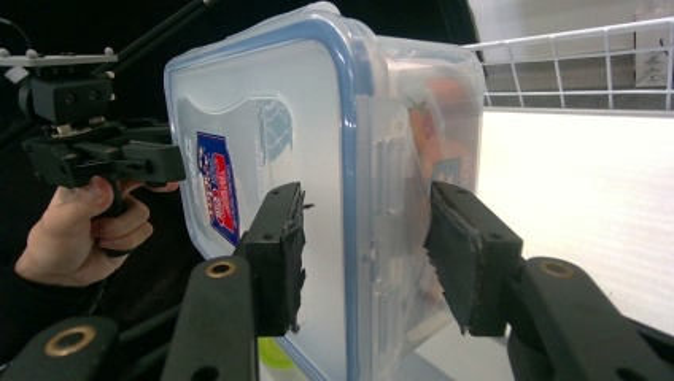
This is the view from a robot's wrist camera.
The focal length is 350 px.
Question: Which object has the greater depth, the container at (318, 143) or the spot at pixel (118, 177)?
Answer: the spot at pixel (118, 177)

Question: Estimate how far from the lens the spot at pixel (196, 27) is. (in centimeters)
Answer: It's 111.1 cm away.

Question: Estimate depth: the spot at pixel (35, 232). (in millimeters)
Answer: 278 mm, roughly.

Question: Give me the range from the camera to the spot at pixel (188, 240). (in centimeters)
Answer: Close to 127.6 cm.

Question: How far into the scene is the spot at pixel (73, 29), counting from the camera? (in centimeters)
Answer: About 93.8 cm from the camera.

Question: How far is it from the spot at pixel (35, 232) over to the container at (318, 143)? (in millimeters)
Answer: Roughly 300 mm in a straight line.

